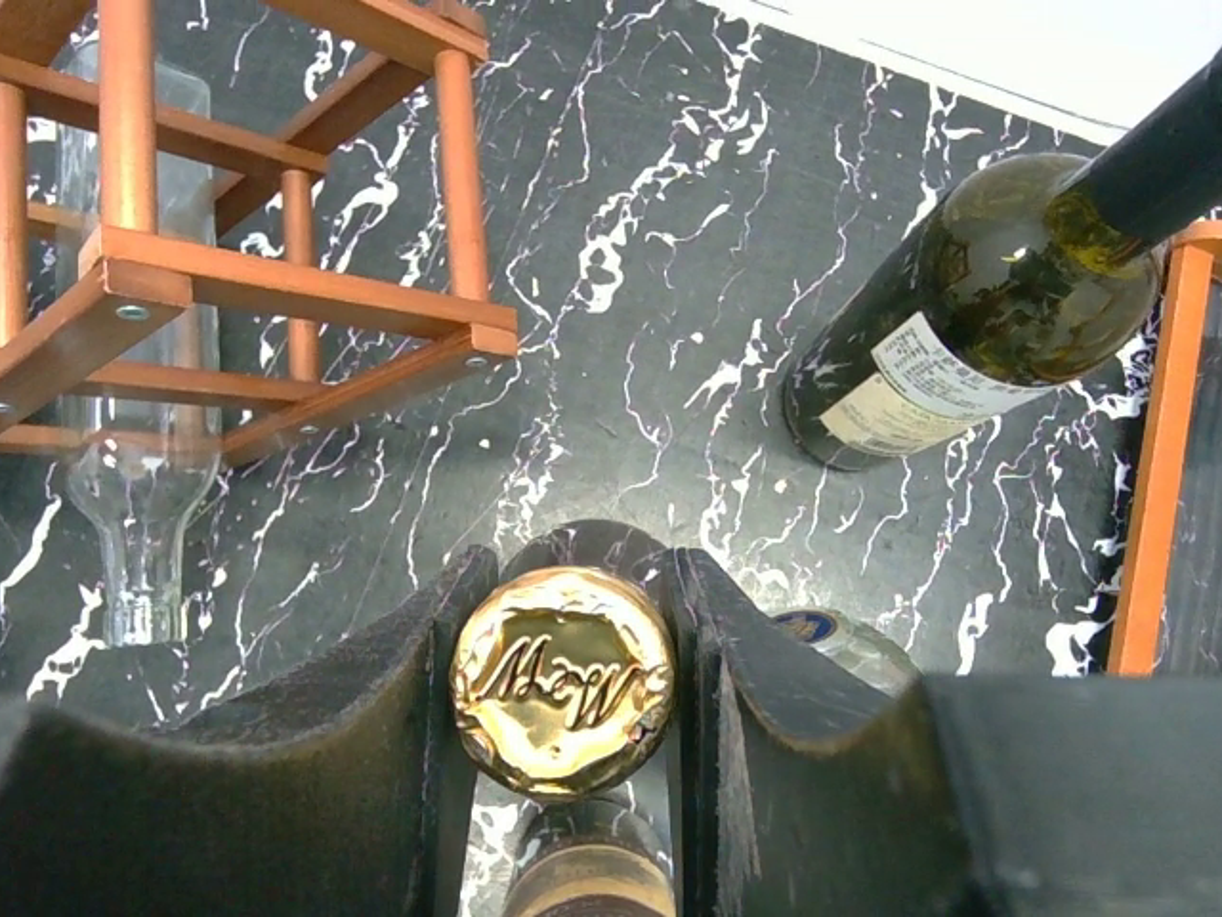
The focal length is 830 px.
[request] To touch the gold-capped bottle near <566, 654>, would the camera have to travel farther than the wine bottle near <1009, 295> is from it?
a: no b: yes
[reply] a
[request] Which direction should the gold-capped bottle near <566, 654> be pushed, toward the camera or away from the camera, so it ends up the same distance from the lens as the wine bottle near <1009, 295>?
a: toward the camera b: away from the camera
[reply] b
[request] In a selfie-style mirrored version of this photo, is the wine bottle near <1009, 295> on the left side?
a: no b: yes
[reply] b
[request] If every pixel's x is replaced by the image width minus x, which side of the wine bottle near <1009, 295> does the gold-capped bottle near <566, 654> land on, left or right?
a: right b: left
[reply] a
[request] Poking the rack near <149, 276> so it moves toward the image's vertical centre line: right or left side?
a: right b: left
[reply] b
